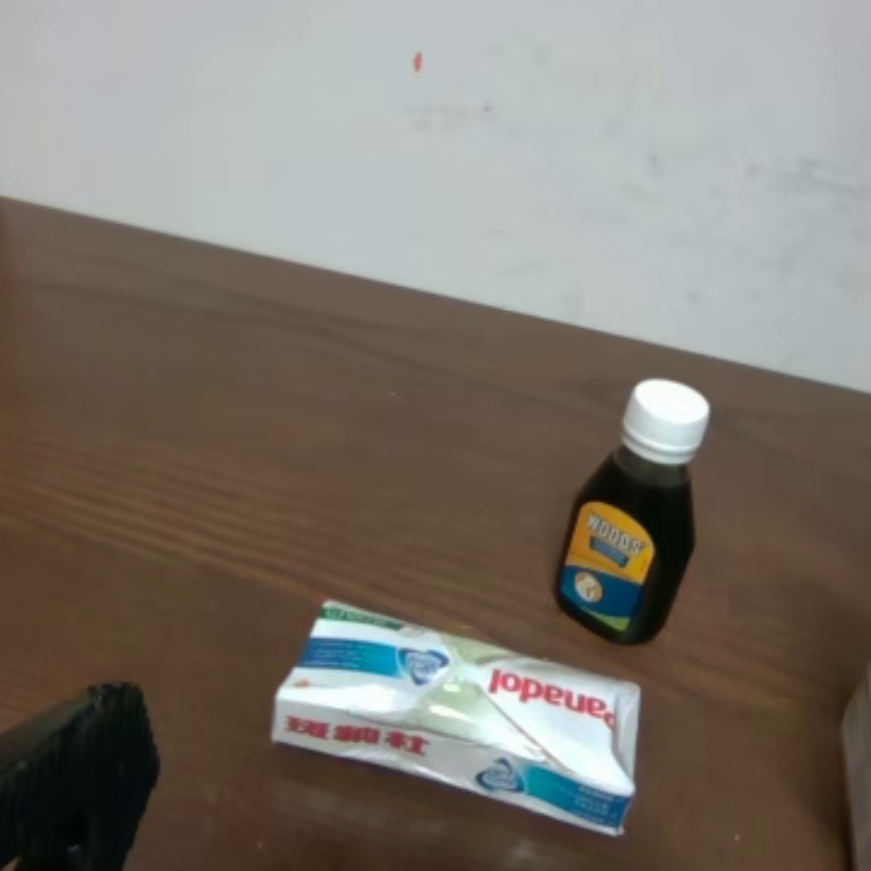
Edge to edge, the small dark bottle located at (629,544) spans 0.046 meters.
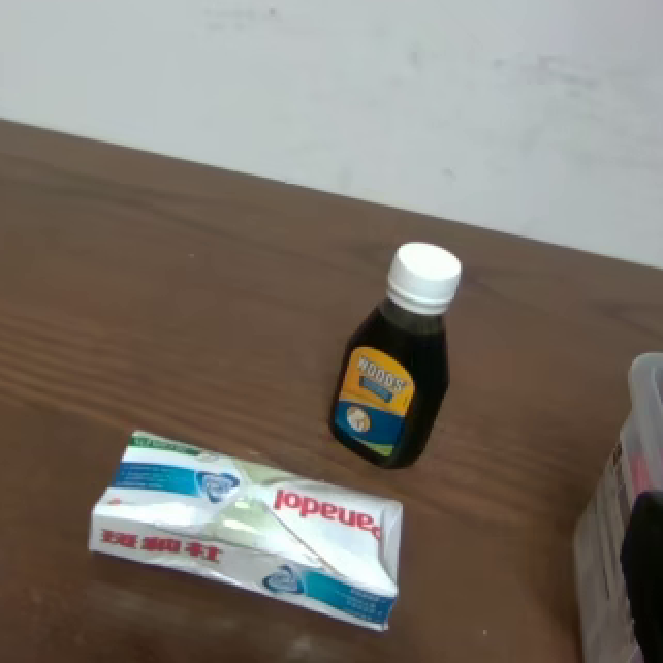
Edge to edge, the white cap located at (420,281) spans 0.029 meters.
